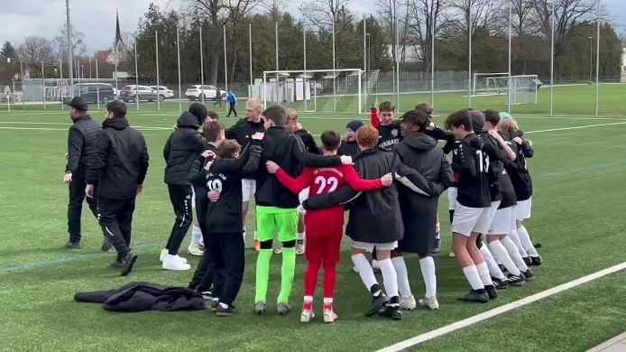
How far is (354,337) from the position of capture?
224 inches

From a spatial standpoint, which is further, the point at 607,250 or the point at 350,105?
the point at 350,105

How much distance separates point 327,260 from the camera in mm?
6062

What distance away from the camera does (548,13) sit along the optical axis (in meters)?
70.2

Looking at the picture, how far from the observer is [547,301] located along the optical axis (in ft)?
21.6

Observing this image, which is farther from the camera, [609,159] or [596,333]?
[609,159]

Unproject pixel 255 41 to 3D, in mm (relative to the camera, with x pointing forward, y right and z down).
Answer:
(64125, -5368, -12554)

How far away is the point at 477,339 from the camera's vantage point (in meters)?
5.58

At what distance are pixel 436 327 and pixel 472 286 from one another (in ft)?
3.02

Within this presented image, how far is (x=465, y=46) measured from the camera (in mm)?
69688

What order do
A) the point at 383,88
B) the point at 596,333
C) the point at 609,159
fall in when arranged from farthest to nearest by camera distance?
the point at 383,88 > the point at 609,159 > the point at 596,333

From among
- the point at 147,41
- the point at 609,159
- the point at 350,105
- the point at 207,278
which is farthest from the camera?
the point at 147,41

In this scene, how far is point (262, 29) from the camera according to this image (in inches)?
2544

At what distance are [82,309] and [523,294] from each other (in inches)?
171

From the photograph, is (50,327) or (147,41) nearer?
(50,327)

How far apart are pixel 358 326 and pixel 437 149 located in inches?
71.5

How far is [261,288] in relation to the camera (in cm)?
628

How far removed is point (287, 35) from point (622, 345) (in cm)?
6261

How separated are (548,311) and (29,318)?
15.6 ft

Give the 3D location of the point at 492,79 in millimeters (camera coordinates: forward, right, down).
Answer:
(59875, 15748, -8407)

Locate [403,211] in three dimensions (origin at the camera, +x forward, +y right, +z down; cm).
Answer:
(632, 84, 33)

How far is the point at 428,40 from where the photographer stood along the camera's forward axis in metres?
72.9

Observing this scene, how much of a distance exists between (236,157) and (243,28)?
206ft
